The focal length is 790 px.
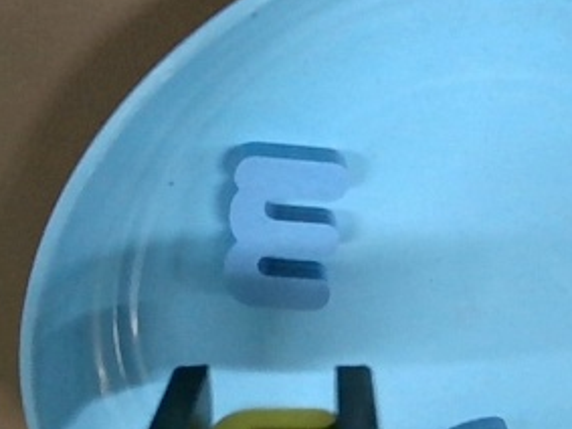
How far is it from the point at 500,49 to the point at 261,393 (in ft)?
0.329

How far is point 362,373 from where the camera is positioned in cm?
15.8

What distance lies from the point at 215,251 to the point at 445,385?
72mm

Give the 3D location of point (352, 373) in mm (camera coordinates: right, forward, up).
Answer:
(13, 158, -31)

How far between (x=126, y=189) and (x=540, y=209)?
94 mm

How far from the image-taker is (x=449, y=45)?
0.158 meters

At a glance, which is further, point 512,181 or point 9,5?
point 512,181

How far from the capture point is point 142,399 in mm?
188

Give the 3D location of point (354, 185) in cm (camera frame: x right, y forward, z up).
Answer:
(1.5, 17.2, 0.7)

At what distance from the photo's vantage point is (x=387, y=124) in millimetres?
166

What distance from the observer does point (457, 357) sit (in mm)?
200

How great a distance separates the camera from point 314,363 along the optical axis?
0.195m

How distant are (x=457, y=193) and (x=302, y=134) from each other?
39 mm

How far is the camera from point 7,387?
0.193m

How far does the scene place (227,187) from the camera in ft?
0.551

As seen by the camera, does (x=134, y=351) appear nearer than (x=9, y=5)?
No

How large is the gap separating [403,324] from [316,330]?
0.021 m

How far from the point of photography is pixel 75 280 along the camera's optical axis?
0.160 metres

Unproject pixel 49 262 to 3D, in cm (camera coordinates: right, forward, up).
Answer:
(-4.3, 14.7, -0.8)

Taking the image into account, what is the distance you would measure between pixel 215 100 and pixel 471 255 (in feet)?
0.240

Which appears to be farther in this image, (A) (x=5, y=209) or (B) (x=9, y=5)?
(A) (x=5, y=209)
